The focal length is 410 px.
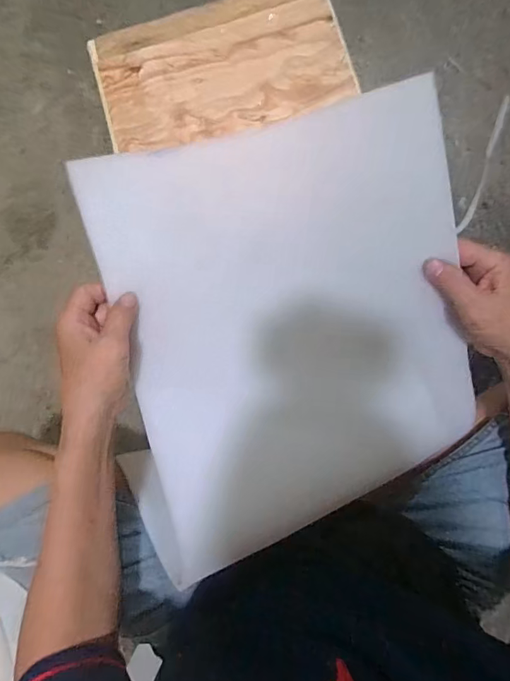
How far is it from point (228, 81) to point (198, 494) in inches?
18.87

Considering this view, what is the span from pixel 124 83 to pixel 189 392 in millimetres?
390

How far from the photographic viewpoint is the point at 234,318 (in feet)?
1.460

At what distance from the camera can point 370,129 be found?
402mm

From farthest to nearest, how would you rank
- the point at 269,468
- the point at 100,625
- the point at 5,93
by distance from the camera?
the point at 5,93 → the point at 269,468 → the point at 100,625

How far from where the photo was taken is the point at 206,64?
508mm

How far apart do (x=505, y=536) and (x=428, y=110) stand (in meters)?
0.415

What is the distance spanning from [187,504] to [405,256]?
32.8 cm

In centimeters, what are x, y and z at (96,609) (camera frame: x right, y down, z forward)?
(-13.3, 22.5, 32.7)

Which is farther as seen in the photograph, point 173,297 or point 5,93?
point 5,93

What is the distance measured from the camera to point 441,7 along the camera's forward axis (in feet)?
2.874

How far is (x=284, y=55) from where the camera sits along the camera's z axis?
19.90 inches

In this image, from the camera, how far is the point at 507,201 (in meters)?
0.820

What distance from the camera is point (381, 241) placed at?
422 millimetres

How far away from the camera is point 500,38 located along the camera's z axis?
34.52 inches

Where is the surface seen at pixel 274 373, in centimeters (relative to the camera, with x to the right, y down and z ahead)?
(1.9, 3.7, 45.2)

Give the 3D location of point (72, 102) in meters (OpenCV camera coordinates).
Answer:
(-0.379, -0.487, 0.836)

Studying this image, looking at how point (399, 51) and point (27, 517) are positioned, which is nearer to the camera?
point (27, 517)

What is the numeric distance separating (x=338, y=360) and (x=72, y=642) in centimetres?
34.7

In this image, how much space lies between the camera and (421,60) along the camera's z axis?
845mm

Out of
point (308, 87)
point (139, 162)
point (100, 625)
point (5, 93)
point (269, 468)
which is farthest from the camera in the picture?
point (5, 93)

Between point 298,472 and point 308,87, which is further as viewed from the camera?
point 308,87

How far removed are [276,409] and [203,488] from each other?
11.3 cm
